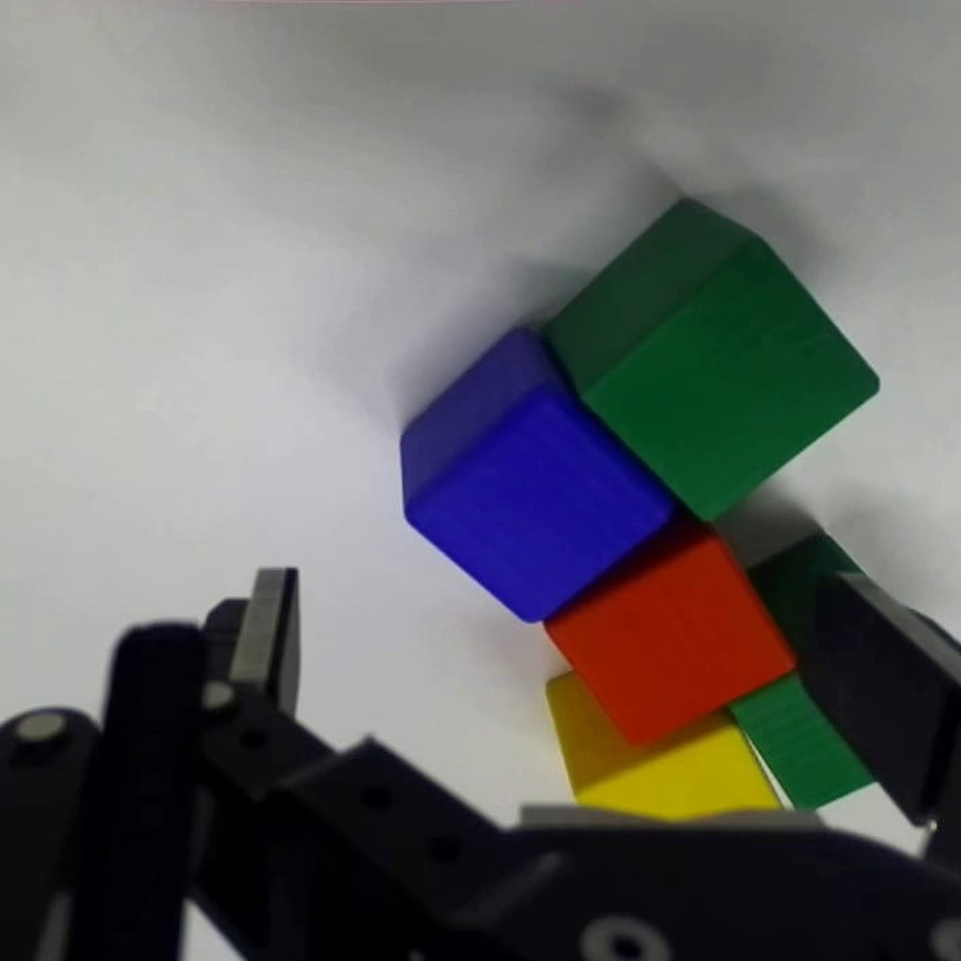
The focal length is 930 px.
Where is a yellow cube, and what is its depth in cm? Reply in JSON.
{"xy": [680, 775], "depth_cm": 26.2}
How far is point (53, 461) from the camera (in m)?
0.274
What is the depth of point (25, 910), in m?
0.079
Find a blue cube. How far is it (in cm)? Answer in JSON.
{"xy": [543, 498], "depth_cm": 22.4}
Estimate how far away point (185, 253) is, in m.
0.247
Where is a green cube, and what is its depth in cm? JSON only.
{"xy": [727, 374], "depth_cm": 20.9}
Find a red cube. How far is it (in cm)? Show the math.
Location: (673, 631)
Endpoints: (588, 690), (751, 586)
Span in the image = √((751 − 588)² + (690 − 586)²) = 193 px
Actual span ≈ 5.0 cm
Depth = focal length × actual span ÷ span in the image = 930 × 5.0 ÷ 193 = 24.1 cm
